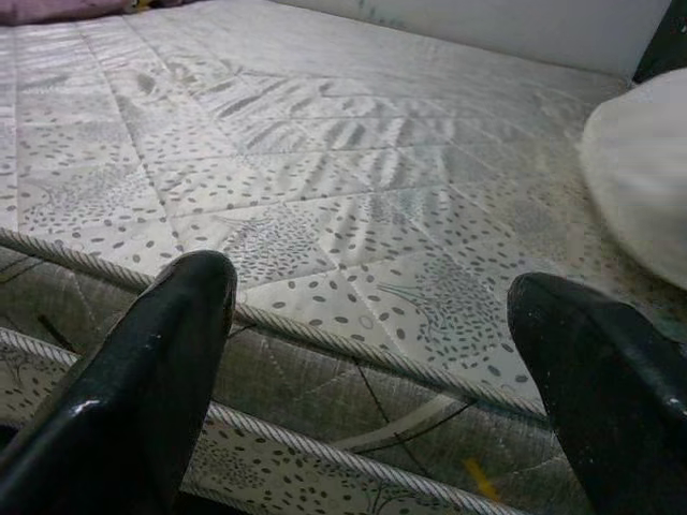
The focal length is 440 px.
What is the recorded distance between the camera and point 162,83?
604 millimetres

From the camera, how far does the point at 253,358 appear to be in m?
0.27

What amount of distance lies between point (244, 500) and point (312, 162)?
0.33m

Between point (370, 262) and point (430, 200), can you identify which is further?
point (430, 200)

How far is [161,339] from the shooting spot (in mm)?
65

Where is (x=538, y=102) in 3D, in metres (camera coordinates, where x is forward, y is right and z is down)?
(0.890, 0.393, -0.316)

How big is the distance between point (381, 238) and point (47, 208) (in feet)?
0.86

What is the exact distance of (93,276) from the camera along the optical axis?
0.944ft

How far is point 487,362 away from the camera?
0.28 metres

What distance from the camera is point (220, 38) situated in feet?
2.87

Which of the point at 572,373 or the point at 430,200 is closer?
the point at 572,373

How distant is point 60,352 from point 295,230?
187 millimetres

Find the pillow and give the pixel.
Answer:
[644, 161]

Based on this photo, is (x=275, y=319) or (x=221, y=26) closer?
(x=275, y=319)

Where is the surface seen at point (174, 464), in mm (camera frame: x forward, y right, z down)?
(72, -28, 34)

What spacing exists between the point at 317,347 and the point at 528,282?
0.19 meters

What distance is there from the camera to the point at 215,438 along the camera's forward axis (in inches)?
11.92

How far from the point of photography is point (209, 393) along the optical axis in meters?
0.09
